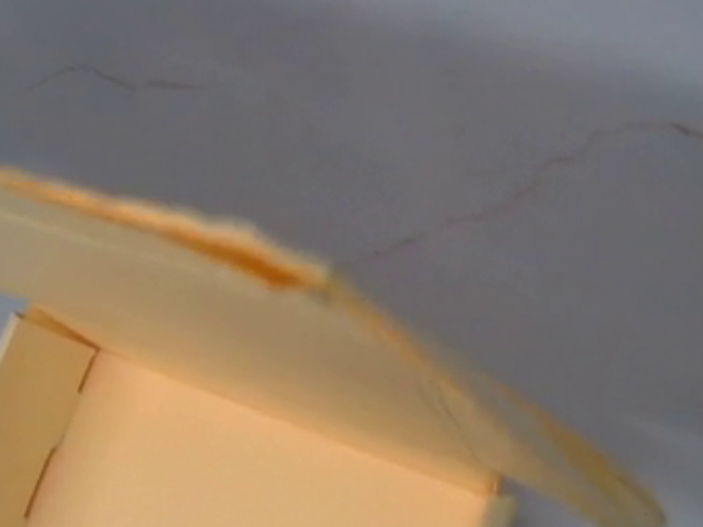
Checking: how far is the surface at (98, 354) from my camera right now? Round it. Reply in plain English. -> The range from the camera to the surface at (98, 354) is 29 cm.
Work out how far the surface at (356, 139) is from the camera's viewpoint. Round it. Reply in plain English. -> The camera sees the surface at (356, 139) at a depth of 31 cm.
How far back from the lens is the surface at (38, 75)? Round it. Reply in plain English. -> The camera is separated from the surface at (38, 75) by 37 cm.
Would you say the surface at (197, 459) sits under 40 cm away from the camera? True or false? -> true
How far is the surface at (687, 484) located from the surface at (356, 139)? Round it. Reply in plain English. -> The surface at (356, 139) lies at a distance from the surface at (687, 484) of about 16 cm.
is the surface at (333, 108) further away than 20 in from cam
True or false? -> false
